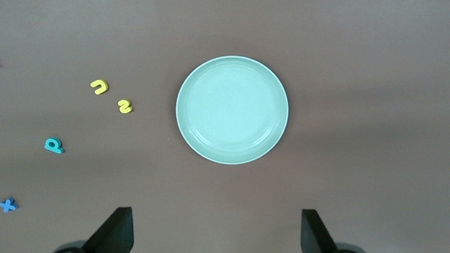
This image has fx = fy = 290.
Input: How far forward until the jaws are level with the blue plate at 232,109?
1) 24 inches
2) 14 inches
3) 9 inches
Output: 2) 14 inches
